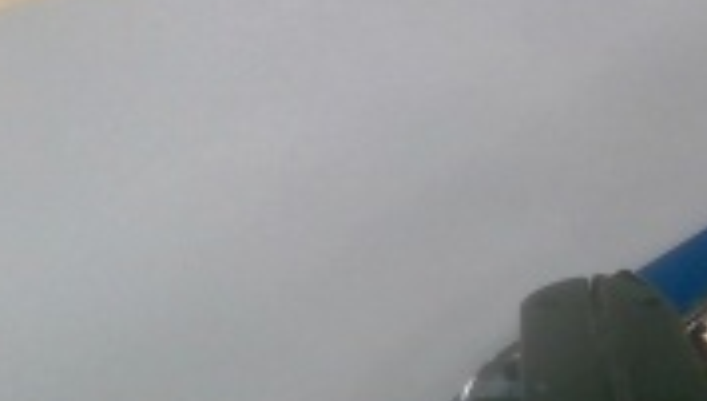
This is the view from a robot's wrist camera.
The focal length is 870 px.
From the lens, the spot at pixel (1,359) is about 0.162 metres away.
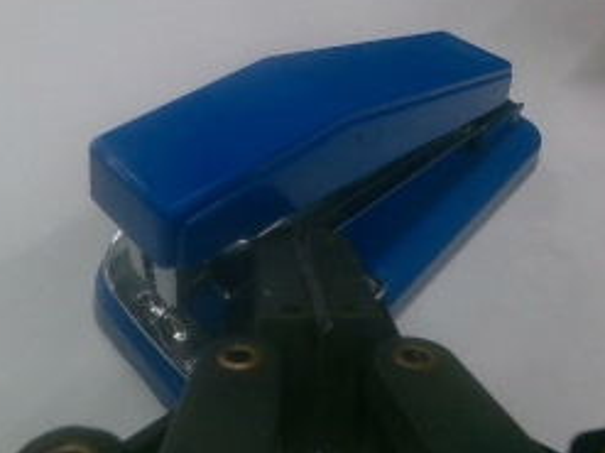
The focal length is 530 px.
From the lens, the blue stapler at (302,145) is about 0.092 metres away.
